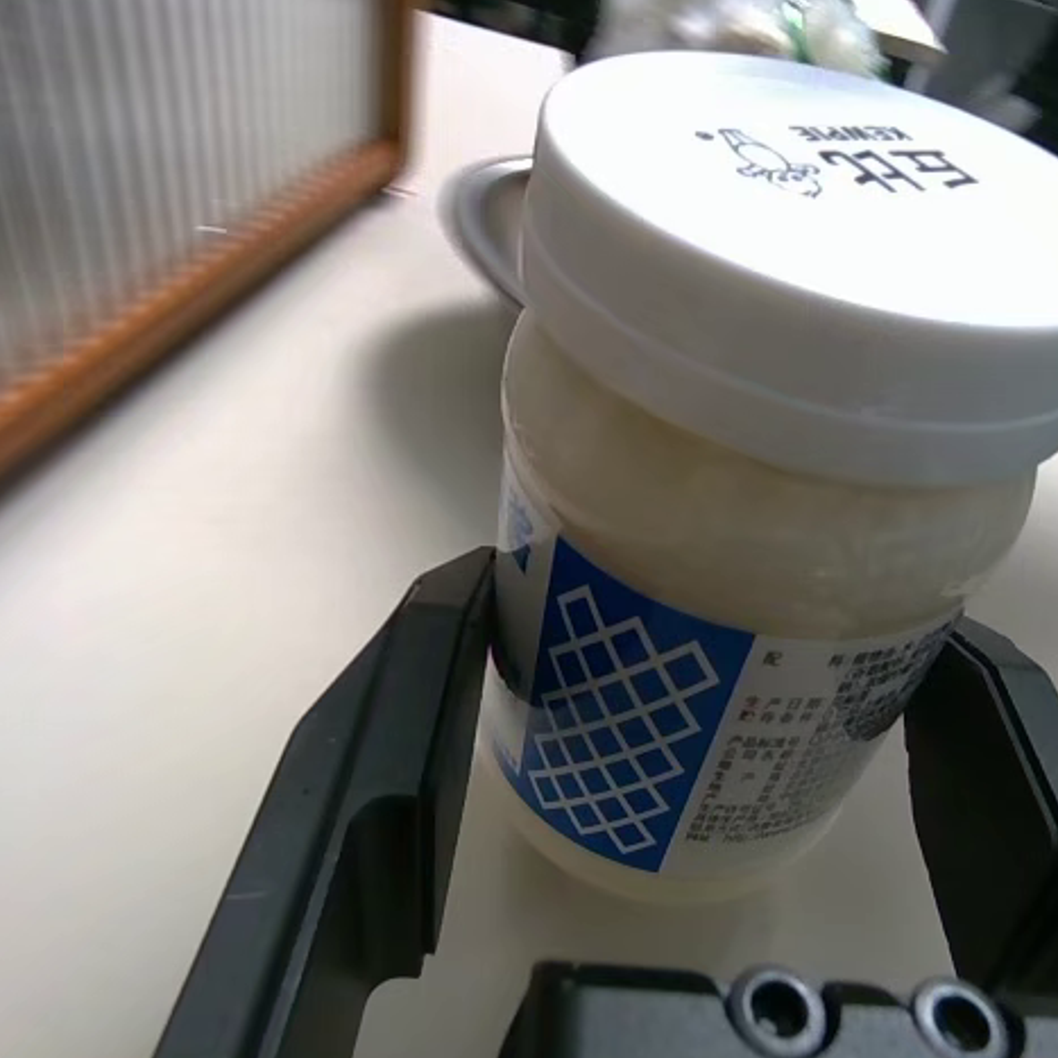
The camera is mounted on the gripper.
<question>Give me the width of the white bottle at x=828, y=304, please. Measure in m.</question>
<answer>0.05 m</answer>
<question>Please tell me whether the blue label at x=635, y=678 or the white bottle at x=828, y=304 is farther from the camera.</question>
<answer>the blue label</answer>
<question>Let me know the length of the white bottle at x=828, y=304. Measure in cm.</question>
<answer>10 cm</answer>
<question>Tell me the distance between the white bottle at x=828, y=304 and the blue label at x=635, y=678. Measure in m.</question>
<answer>0.04 m</answer>
